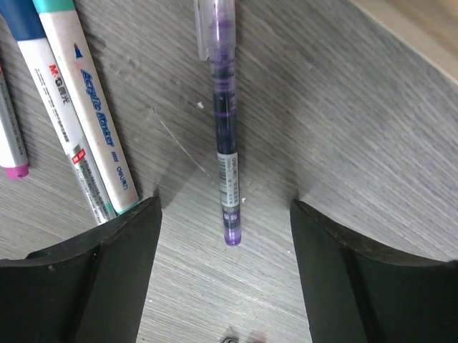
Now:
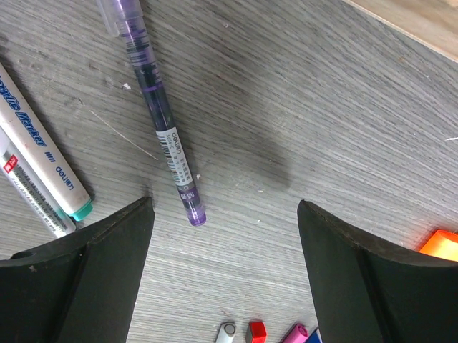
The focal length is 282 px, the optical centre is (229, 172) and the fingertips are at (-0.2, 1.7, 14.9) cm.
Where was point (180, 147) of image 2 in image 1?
[236, 171]
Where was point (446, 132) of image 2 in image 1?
out of view
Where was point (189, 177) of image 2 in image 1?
[236, 200]
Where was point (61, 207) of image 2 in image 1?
[112, 203]
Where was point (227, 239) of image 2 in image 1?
[254, 262]
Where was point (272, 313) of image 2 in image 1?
[276, 339]
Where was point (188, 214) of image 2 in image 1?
[225, 233]
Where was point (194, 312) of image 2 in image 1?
[203, 322]
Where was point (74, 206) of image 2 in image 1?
[123, 204]
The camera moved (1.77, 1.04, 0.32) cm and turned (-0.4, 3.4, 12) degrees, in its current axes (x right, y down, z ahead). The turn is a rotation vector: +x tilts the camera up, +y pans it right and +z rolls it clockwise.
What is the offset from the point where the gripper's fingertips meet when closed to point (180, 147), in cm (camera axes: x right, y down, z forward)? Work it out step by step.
Match in image 1: (236, 171)
Lens distortion: small
With the camera's turn undone = (236, 171) rotated by (0.4, -3.4, -12) degrees = (219, 169)
Shift in x = 219 - 180 = 39 px
Pixels from centre = 219 - 229 = -10 px
Depth = (focal length · move right - pixels from centre · move ahead) / shift = (282 · 1.77 - (-10) · 0.32) / 39 = (499.14 - (-3.2)) / 39 = 502.34 / 39 = 12.9 cm
Right of the camera = (x - centre x) · depth / focal length = (180 - 229) · 12.9 / 282 = -2.2 cm
Down from the camera = (y - centre y) · depth / focal length = (147 - 172) · 12.9 / 282 = -1.1 cm
Offset = (right, down, depth) - fingertips = (-2.2, -1.1, 12.9) - (-0.2, 1.7, 14.9) = (-2.0, -2.8, -2.0) cm
Is that point where the fingertips would close? no
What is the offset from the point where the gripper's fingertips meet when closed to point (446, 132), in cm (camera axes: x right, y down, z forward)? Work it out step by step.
Match in image 1: out of view, so can't triangulate
Depth by eye ≈ 16.1 cm
Right of the camera ≈ 12.6 cm
Down from the camera ≈ -2.3 cm
Offset = (right, down, depth) - fingertips = (12.6, -2.3, 16.1) - (-0.2, 1.7, 14.9) = (12.8, -4.0, 1.2) cm
Is that point where the fingertips would close? no
